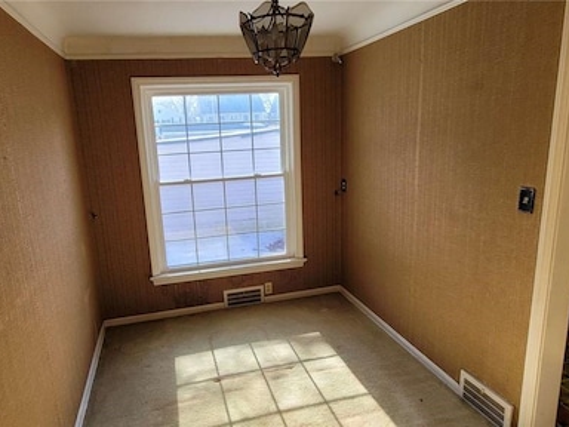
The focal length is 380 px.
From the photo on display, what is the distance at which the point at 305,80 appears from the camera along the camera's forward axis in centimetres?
318

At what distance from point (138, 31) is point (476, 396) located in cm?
310

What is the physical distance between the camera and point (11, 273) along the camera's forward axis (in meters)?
1.27

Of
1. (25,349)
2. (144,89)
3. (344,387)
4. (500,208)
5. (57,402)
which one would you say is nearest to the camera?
(25,349)

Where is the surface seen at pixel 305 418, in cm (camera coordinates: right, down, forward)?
(10, 112, 209)

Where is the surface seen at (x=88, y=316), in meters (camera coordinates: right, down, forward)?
(-1.36, 0.71, 2.47)

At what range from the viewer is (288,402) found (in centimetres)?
221

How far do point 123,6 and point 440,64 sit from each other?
6.12 feet

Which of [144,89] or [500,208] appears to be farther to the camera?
[144,89]

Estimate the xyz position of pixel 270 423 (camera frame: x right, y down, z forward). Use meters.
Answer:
(-0.09, 1.13, 2.04)

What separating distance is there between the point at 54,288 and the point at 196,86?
72.6 inches

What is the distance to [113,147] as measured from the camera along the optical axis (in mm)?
2793

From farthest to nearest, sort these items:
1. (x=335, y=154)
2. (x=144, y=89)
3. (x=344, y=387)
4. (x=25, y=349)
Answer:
(x=335, y=154), (x=144, y=89), (x=344, y=387), (x=25, y=349)

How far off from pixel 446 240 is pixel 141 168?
7.26 ft

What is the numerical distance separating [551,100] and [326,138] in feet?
6.07

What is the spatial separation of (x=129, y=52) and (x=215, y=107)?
2.45 feet

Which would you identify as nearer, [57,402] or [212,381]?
[57,402]

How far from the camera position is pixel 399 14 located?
2.49m

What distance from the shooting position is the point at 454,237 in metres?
2.29

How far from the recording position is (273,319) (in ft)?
10.5

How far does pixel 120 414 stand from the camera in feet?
6.74

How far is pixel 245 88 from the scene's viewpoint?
3050mm

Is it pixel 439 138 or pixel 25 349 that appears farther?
pixel 439 138
